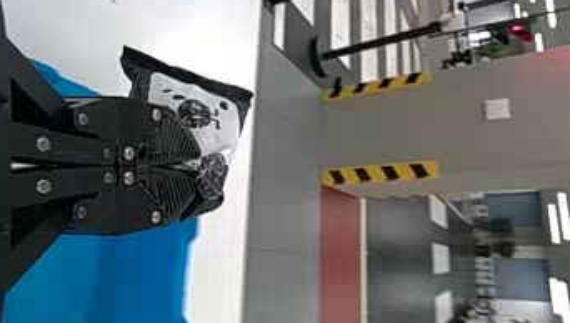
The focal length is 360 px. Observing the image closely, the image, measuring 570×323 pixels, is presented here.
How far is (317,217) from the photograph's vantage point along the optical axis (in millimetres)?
2480

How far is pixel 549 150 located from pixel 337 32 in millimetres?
1948

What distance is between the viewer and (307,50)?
2610 mm

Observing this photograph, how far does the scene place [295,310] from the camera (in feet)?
6.936

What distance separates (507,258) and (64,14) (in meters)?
10.630

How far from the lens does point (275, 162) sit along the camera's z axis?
2.091 m

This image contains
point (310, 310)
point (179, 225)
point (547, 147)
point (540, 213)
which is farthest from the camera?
point (540, 213)

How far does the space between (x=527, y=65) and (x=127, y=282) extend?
2.416 meters

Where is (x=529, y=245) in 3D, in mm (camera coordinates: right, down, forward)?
(6182, 2136, 8627)

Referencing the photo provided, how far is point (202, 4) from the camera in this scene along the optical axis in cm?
55.7

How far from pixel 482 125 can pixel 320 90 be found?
1.166 metres

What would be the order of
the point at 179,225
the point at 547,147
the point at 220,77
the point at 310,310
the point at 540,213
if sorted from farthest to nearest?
the point at 540,213
the point at 310,310
the point at 547,147
the point at 220,77
the point at 179,225

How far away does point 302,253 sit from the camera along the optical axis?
224.8cm

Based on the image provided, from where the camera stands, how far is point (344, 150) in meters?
2.511

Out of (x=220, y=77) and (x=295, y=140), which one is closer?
(x=220, y=77)

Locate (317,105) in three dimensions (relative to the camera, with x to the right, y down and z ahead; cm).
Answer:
(24.5, -41.2, 266.6)

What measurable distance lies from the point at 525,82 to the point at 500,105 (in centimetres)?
19.4

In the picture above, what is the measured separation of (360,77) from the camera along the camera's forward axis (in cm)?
357.6

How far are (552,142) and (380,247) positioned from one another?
2.063 meters

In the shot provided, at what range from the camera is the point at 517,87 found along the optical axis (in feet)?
6.697

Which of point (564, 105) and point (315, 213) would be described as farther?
point (315, 213)

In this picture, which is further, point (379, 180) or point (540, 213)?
point (540, 213)

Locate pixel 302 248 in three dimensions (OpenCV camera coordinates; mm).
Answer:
(113, 546, 2254)
